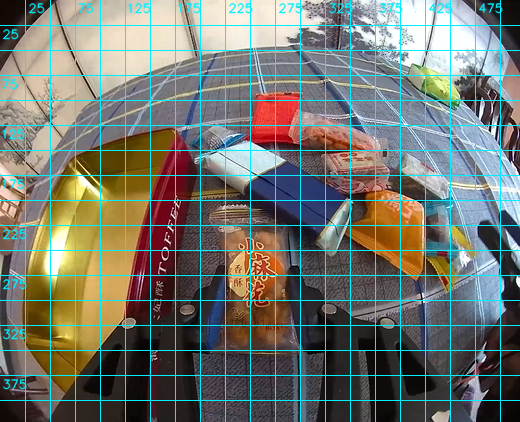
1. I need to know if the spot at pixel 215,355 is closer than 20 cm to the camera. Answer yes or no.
yes
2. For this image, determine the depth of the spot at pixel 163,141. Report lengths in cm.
15.7 cm
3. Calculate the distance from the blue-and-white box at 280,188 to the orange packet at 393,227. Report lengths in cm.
8.5 cm
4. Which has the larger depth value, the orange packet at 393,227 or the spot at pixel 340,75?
the spot at pixel 340,75
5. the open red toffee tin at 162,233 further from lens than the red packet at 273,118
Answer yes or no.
no
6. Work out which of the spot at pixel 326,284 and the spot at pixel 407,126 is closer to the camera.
the spot at pixel 326,284
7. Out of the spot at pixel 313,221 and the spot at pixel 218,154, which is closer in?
the spot at pixel 313,221
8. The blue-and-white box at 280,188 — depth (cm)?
13.8 cm
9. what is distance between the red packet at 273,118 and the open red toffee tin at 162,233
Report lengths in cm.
16.1 cm
